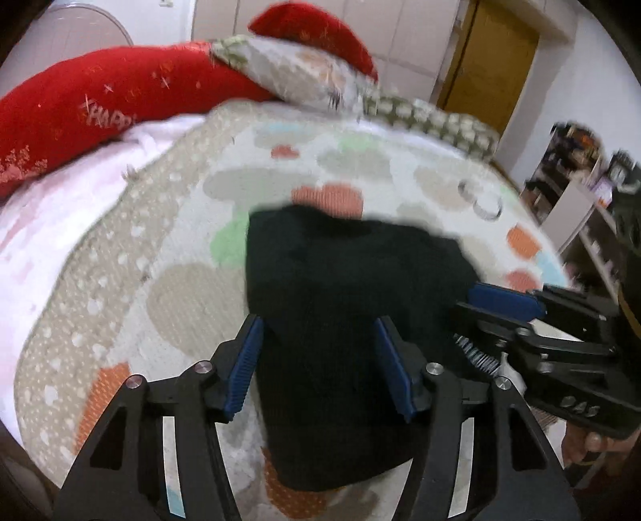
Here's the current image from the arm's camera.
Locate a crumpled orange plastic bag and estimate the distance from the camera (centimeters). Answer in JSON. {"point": null, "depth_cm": null}
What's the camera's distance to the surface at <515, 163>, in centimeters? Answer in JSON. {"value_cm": 203.7}
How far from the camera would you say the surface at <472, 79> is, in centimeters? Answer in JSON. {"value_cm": 175.0}
